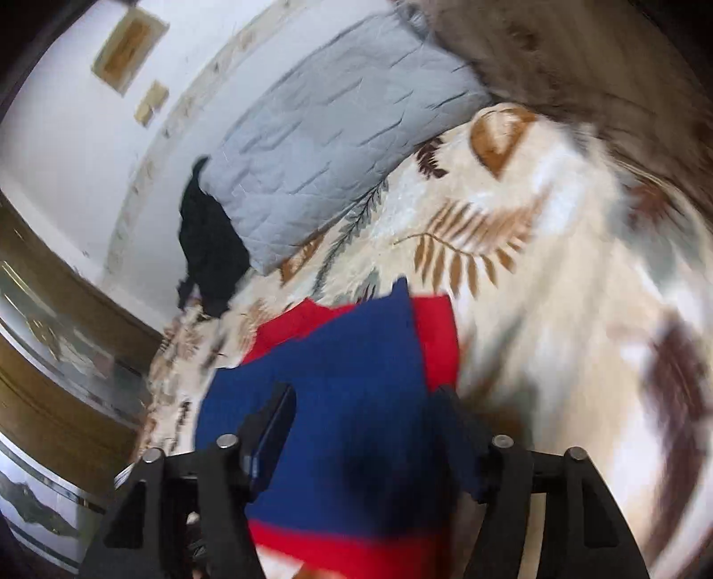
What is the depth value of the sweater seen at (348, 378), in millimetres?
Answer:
approx. 226 millimetres
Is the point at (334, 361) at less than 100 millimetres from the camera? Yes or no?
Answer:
no
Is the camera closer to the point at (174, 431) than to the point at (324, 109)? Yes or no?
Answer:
no
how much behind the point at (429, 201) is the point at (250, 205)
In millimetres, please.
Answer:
approx. 157 millimetres
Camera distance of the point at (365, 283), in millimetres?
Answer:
approx. 330 millimetres
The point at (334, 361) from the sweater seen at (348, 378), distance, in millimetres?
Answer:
approx. 32 millimetres
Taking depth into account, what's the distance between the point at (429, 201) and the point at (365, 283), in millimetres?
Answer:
approx. 132 millimetres
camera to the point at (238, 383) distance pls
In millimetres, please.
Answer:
approx. 362 millimetres
